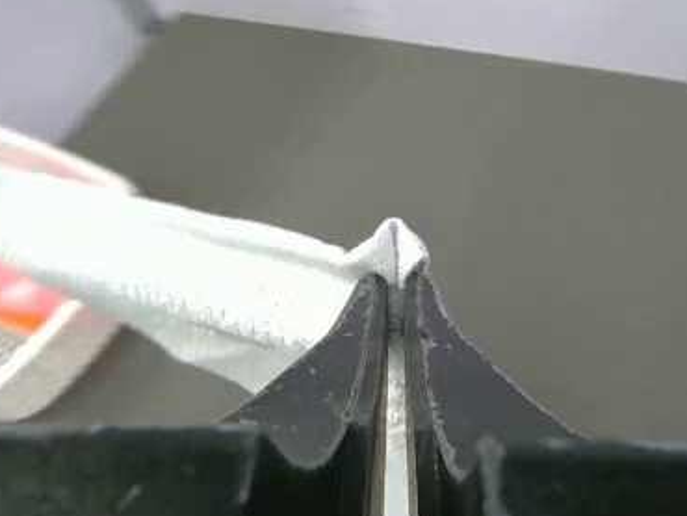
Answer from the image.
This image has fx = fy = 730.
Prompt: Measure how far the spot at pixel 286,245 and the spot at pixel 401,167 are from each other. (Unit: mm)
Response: 532 millimetres

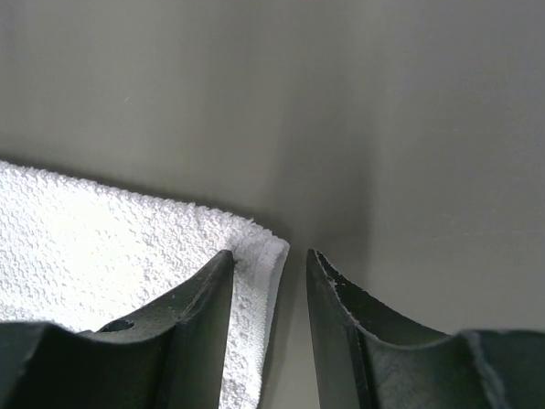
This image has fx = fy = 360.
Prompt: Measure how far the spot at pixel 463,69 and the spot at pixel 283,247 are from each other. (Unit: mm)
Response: 94 millimetres

